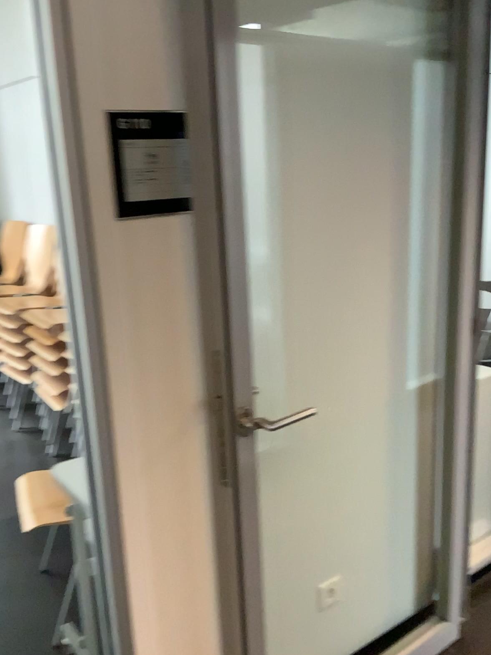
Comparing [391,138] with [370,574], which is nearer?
[391,138]

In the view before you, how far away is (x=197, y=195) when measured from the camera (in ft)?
4.63

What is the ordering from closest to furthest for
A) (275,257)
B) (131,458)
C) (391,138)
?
1. (131,458)
2. (275,257)
3. (391,138)

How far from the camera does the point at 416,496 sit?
212 centimetres

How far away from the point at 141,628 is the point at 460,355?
1247mm

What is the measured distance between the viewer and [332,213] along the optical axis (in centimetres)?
177

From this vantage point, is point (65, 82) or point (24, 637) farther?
point (24, 637)

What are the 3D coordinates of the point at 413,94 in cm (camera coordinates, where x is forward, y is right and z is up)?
(182, 46, 63)

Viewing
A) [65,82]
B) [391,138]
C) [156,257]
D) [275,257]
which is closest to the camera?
[65,82]

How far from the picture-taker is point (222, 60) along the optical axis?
1.38m

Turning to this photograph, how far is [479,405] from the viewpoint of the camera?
105 inches

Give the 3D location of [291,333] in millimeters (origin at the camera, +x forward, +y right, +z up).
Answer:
(1758, 121, -15)

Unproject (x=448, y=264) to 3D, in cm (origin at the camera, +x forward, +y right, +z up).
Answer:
(204, 62, 19)

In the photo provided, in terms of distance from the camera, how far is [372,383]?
6.61ft

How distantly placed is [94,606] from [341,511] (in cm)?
89

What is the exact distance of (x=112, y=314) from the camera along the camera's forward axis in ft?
4.78

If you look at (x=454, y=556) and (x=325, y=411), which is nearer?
(x=325, y=411)

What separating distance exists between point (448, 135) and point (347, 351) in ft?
2.27

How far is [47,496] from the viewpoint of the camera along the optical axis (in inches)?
93.6

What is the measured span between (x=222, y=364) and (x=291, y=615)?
86 centimetres

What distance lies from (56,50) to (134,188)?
296 mm

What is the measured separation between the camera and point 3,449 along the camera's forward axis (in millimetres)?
3862

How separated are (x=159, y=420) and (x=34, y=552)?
172cm
